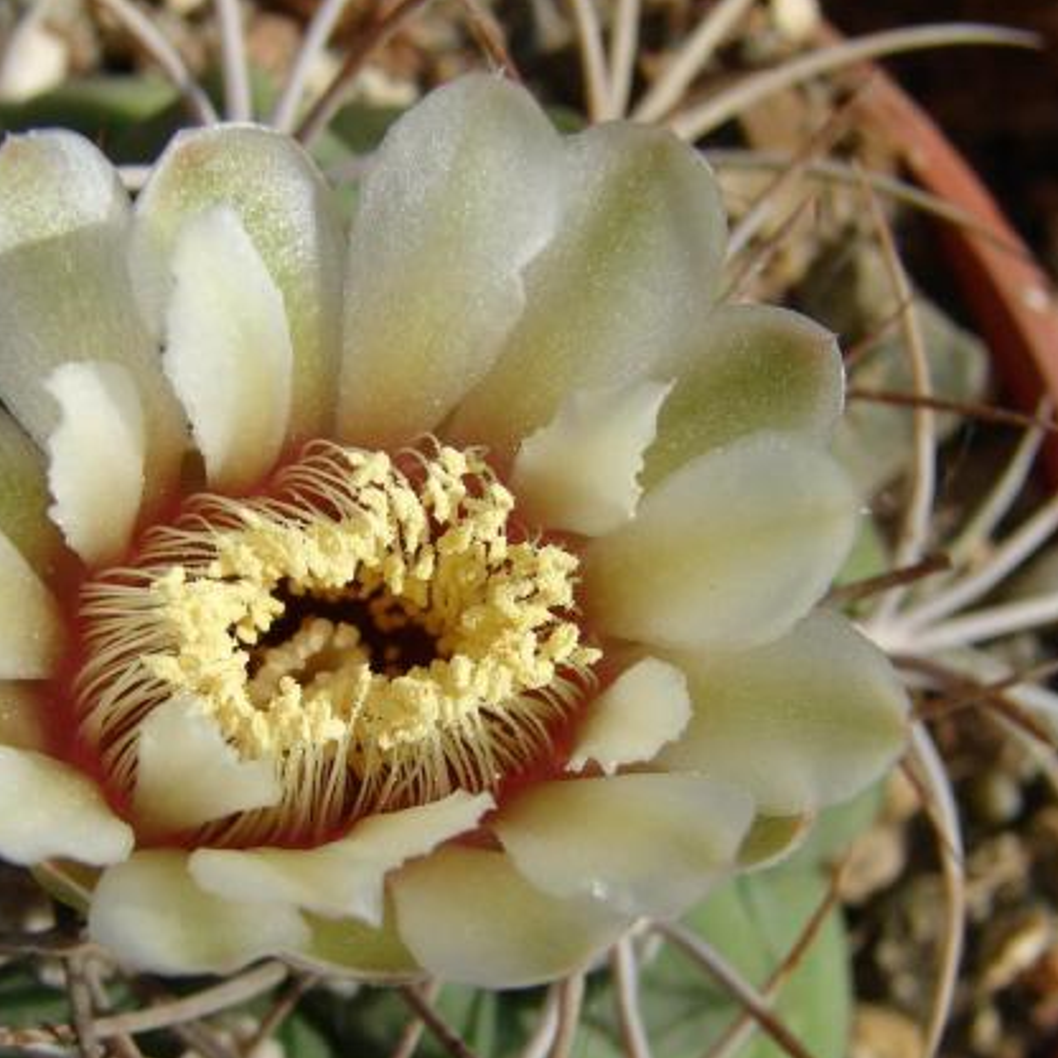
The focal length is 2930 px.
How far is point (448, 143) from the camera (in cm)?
14.5
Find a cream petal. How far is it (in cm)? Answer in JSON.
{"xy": [443, 253], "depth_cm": 14.8}
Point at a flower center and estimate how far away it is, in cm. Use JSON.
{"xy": [342, 637], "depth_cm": 16.3}
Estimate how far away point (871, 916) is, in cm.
23.0
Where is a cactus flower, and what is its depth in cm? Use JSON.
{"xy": [336, 555], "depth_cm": 15.8}
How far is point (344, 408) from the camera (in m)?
0.157
